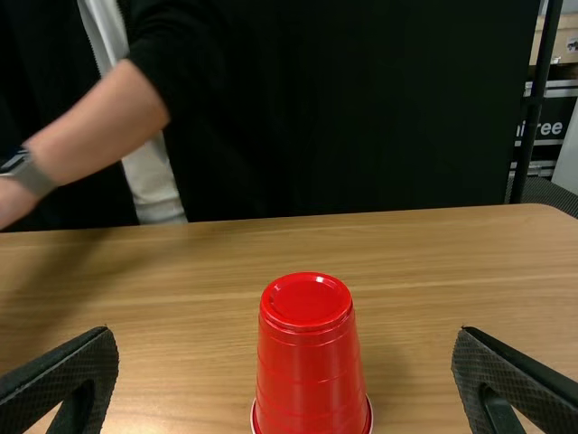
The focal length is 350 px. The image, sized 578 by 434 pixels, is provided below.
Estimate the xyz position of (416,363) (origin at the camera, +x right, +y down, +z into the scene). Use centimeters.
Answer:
(12.3, 13.4, 32.2)

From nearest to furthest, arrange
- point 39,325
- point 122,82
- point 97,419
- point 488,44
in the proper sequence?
point 97,419
point 39,325
point 122,82
point 488,44

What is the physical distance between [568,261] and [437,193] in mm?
345

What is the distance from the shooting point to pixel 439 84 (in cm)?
68.5

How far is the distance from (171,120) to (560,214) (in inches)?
25.42

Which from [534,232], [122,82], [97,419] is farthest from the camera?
[534,232]

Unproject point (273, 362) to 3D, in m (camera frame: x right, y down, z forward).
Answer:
(-0.007, 0.094, 0.230)

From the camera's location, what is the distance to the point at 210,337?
0.37 meters

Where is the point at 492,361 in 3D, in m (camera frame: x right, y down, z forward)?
(0.046, 0.031, 0.076)

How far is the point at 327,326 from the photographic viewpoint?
0.22 m

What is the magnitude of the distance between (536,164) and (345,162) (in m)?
2.01

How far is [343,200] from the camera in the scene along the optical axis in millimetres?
746

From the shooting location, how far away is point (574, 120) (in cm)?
195.2

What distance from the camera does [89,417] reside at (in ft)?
0.27

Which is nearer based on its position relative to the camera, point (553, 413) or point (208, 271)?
point (553, 413)

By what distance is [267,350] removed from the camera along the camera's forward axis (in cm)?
23.2

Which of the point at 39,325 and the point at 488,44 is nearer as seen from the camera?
the point at 39,325

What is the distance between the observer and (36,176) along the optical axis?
1.372 ft

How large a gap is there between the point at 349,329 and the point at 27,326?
0.39 metres

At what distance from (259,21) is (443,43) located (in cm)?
35.2

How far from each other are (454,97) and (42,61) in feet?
2.46

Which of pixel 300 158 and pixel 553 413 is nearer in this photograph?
pixel 553 413

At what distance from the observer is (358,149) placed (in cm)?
70.8
